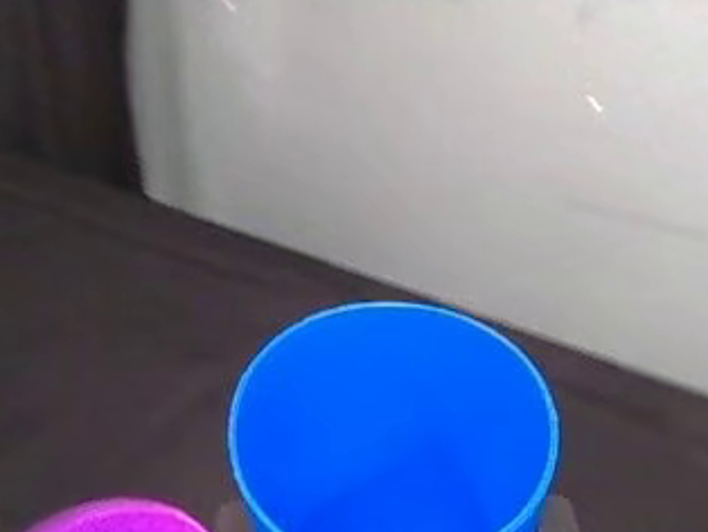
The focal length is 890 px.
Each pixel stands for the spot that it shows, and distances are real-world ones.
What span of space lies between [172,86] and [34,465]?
2.200 ft

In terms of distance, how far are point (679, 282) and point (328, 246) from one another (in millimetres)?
379

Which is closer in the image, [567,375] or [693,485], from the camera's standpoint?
[693,485]

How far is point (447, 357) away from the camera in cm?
18.0

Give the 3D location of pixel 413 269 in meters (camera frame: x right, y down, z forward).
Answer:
(0.060, 0.003, 0.902)

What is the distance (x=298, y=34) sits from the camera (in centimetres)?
86.8

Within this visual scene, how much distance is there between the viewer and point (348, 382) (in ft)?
0.60

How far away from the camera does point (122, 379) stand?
475 mm

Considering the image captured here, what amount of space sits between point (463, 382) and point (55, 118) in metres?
0.85

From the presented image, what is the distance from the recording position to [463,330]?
0.17 metres

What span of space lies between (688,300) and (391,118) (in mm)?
312

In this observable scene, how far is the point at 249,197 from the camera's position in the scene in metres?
1.01

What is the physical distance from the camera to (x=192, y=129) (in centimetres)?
102.2

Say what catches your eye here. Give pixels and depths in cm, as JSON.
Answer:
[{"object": "blue cup", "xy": [395, 494], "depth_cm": 19.9}]

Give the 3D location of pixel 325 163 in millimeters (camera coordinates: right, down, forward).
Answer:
(-30, -106, 914)

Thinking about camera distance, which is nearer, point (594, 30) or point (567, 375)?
point (567, 375)

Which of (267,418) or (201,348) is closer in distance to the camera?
(267,418)

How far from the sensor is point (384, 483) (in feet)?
0.65
